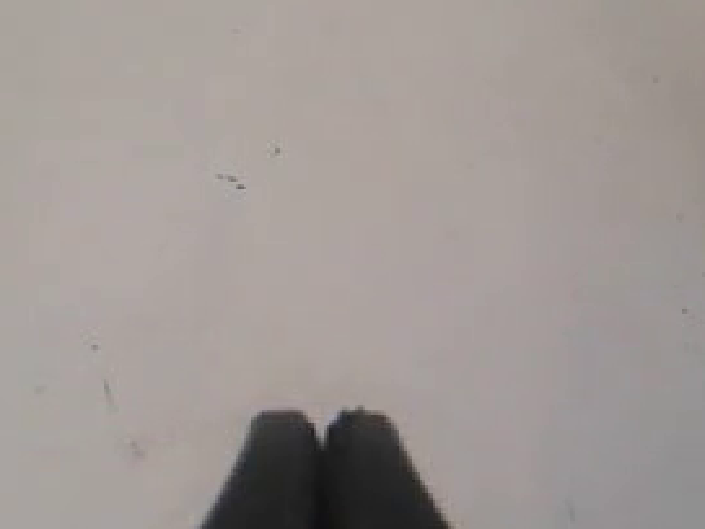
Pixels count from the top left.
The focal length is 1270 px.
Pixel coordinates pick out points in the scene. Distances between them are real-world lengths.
The straight-line distance between the spot at (348, 14) and the spot at (255, 232) is 8.5 centimeters.
The spot at (268, 340) lies at a distance from the spot at (143, 429) of about 3.4 centimeters.
The vector from the spot at (50, 213) to the spot at (291, 307) has a length of 6.4 centimeters.
